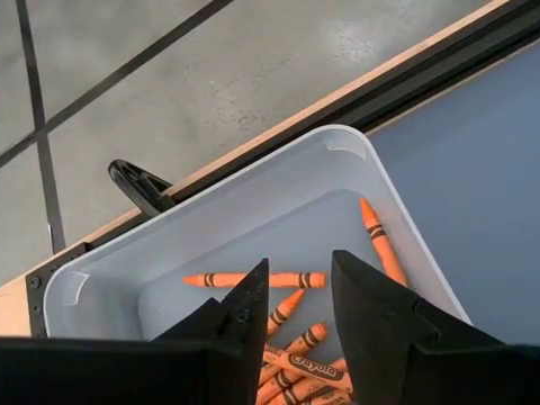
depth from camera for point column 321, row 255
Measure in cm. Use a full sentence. The range from the camera to point column 321, row 255 is 21.2 cm.
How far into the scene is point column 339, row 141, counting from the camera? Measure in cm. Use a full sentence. In camera coordinates, point column 339, row 141 has a depth of 16.8 cm.
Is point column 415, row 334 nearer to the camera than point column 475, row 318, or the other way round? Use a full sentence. Of point column 475, row 318 and point column 415, row 334, nearest the camera position is point column 415, row 334.
